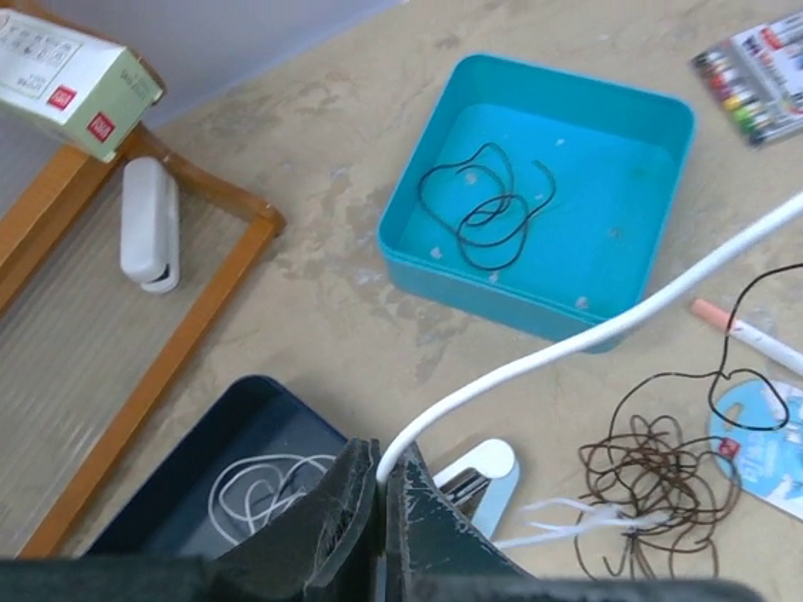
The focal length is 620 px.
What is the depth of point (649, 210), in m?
0.468
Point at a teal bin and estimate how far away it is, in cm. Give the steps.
Pixel: (584, 129)
Edges: (491, 319), (572, 74)
Size in pixels = √((572 − 491)² + (319 − 74)²) = 258 px
Real size ≈ 19.4 cm
Distance from the camera = focal length × real size ÷ size in pixels = 620 × 19.4 ÷ 258 = 46.6 cm
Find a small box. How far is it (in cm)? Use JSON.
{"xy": [63, 77], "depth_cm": 32.4}
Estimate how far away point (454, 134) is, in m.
0.511
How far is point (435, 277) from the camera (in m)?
0.428
